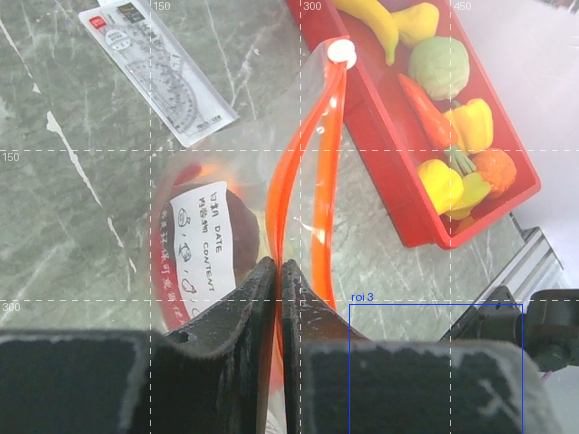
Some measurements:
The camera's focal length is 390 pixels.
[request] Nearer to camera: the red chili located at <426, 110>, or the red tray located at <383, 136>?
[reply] The red tray sits closer.
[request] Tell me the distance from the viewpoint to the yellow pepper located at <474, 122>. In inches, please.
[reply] Depth: 23.6 in.
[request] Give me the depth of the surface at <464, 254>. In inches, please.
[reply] About 23.4 in from the camera.
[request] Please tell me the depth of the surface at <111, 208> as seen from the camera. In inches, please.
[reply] It's 14.3 in away.
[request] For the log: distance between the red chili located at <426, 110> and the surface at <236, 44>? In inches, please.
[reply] Looks like 12.0 in.
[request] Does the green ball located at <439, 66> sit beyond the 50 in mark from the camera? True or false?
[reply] False.
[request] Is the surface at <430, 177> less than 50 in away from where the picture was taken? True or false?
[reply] True.
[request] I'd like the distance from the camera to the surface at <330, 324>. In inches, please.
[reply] Estimated at 3.3 in.
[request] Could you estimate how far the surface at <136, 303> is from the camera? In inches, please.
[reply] About 13.7 in.
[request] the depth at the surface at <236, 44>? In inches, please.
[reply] Depth: 19.4 in.
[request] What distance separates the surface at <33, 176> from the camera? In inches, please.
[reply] The depth is 13.3 in.
